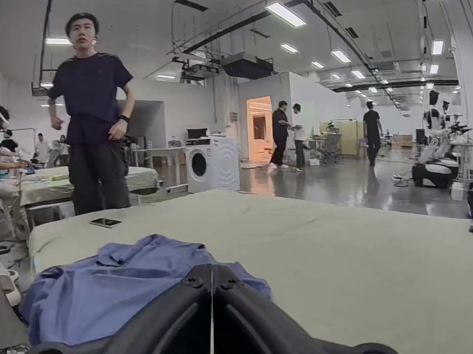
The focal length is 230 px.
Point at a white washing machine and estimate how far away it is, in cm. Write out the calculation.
Position in the image: (213, 165)
Endpoints: (186, 165), (238, 162)
Size in the image = √((238 - 186)² + (165 - 162)²) = 52 px
Actual size ≈ 77.3 cm
Depth = focal length · actual size / size in the image = 230 · 77.3 / 52 = 341.9 cm
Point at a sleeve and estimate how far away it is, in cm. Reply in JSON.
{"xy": [121, 73], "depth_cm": 129.8}
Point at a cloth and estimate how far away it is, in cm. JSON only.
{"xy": [88, 82], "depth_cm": 119.1}
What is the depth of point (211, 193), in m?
1.471
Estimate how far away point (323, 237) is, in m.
0.683
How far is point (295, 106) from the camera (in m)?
6.623
